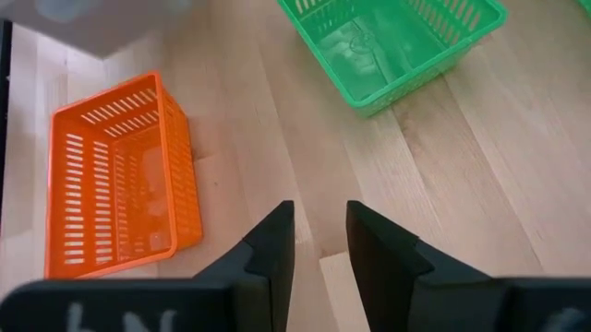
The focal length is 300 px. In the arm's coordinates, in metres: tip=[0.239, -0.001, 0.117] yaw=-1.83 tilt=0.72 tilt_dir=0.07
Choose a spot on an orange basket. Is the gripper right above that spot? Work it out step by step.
Orange basket: at (124, 219)
Going straight down, the gripper lands at: (356, 242)
Error right in the picture ≈ -0.212 m
Error up in the picture ≈ 0.023 m
Picture right, in the arm's axes = (cos(yaw), sin(yaw)) = (cos(-1.83), sin(-1.83)) = (-0.256, -0.967)
Picture up, in the arm's axes = (-sin(yaw), cos(yaw)) = (0.967, -0.256)
Move = error right × picture right + error up × picture up = -0.212 × (-0.256, -0.967) + 0.023 × (0.967, -0.256) = (0.077, 0.199) m
Goal = tip + move = (0.239, -0.001) + (0.077, 0.199) = (0.316, 0.198) m
Length of the move = √(0.077² + 0.199²) = 0.213 m
Lined up (within 0.02 m)? 0.213 ≥ 0.02, so no
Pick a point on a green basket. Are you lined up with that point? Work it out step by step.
Green basket: at (384, 42)
Going straight down, the gripper lands at: (356, 242)
Error right in the picture ≈ 0.035 m
Error up in the picture ≈ 0.170 m
Picture right, in the arm's axes = (cos(yaw), sin(yaw)) = (cos(-1.83), sin(-1.83)) = (-0.256, -0.967)
Picture up, in the arm's axes = (-sin(yaw), cos(yaw)) = (0.967, -0.256)
Move = error right × picture right + error up × picture up = 0.035 × (-0.256, -0.967) + 0.170 × (0.967, -0.256) = (0.155, -0.077) m
Goal = tip + move = (0.239, -0.001) + (0.155, -0.077) = (0.394, -0.078) m
Length of the move = √(0.155² + (-0.077)²) = 0.173 m
Lined up (within 0.02 m)? 0.173 ≥ 0.02, so no
